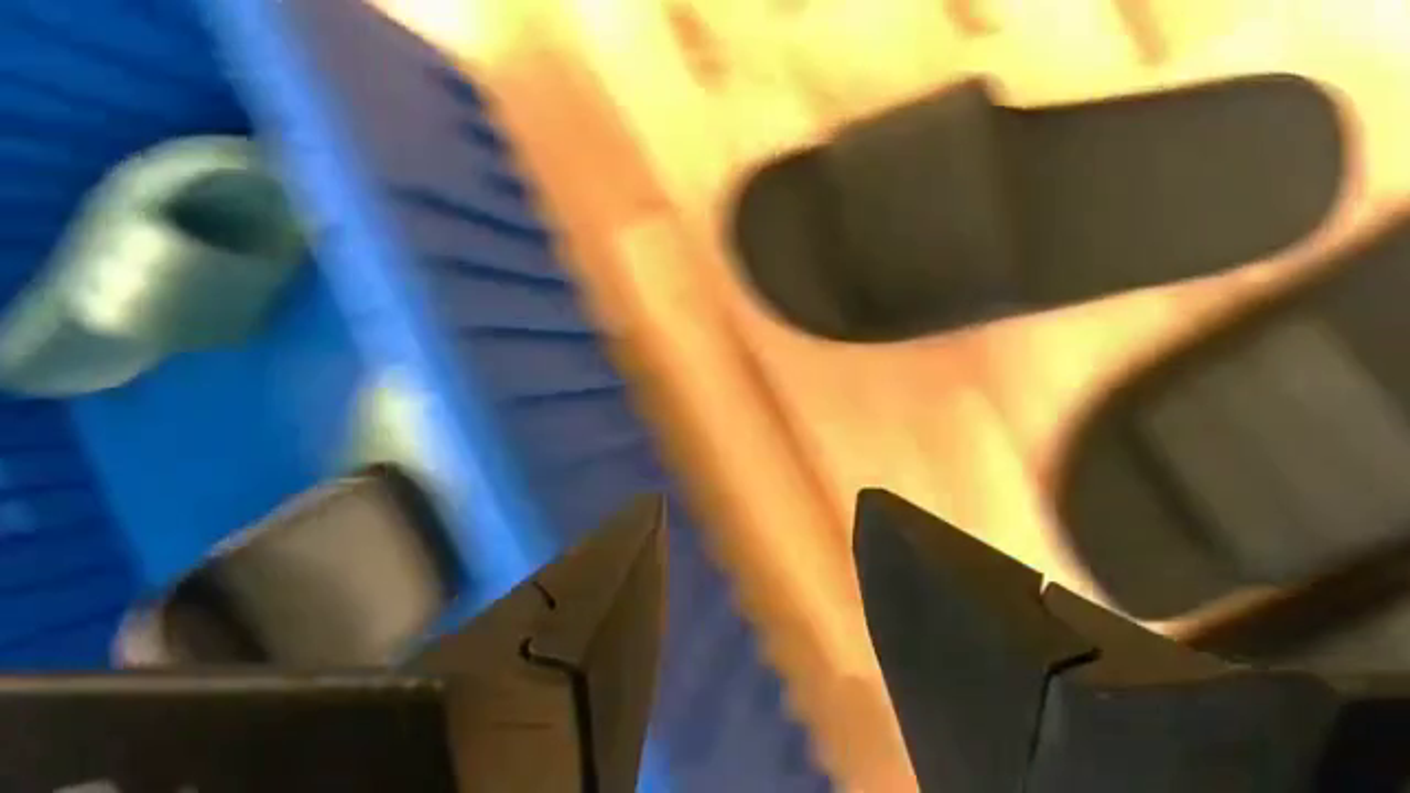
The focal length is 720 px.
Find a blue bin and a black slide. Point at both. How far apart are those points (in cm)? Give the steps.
Blue bin: at (144, 465), depth ≈ 49.8 cm
Black slide: at (977, 210), depth ≈ 31.6 cm
Difference across the image ≈ 53.5 cm
Depth difference = 49.8 - 31.6 = 18.2 cm
Straight-line distance = √(difference across the image² + depth difference²) = √(53.5² + 18.2²) = 56.5 cm
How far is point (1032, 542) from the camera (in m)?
0.355
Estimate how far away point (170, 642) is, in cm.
36.8
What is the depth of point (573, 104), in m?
0.418
